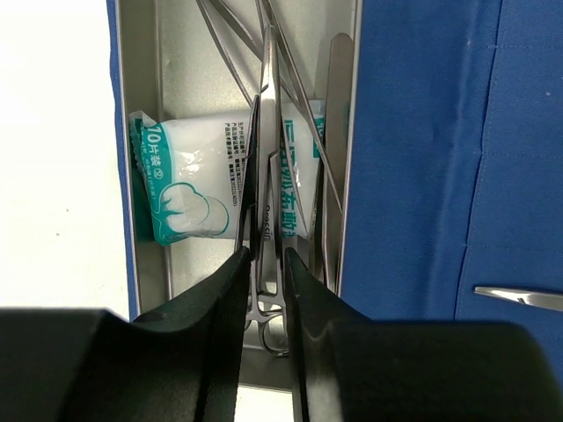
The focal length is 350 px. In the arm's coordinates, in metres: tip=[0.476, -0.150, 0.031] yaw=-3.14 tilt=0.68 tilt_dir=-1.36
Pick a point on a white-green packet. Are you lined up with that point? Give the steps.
White-green packet: at (189, 189)
Going straight down, the gripper lands at: (266, 254)
Error right in the picture ≈ -0.030 m
Error up in the picture ≈ 0.029 m
Picture right, in the arm's axes = (cos(yaw), sin(yaw)) = (cos(-3.14), sin(-3.14)) = (-1.000, -0.002)
Picture up, in the arm's axes = (-sin(yaw), cos(yaw)) = (0.002, -1.000)
Move = error right × picture right + error up × picture up = -0.030 × (-1.000, -0.002) + 0.029 × (0.002, -1.000) = (0.030, -0.029) m
New position = tip + move = (0.476, -0.150) + (0.030, -0.029) = (0.506, -0.179) m
Distance to move = √(0.030² + (-0.029)²) = 0.042 m
Lined up (within 0.02 m)? 0.042 ≥ 0.02, so no
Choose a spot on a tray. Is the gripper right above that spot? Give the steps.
Tray: at (141, 88)
Going straight down, the gripper lands at: (266, 254)
Error right in the picture ≈ -0.058 m
Error up in the picture ≈ 0.070 m
Picture right, in the arm's axes = (cos(yaw), sin(yaw)) = (cos(-3.14), sin(-3.14)) = (-1.000, -0.002)
Picture up, in the arm's axes = (-sin(yaw), cos(yaw)) = (0.002, -1.000)
Move = error right × picture right + error up × picture up = -0.058 × (-1.000, -0.002) + 0.070 × (0.002, -1.000) = (0.058, -0.070) m
New position = tip + move = (0.476, -0.150) + (0.058, -0.070) = (0.534, -0.220) m
Distance to move = √(0.058² + (-0.070)²) = 0.091 m
Lined up (within 0.02 m)? 0.091 ≥ 0.02, so no
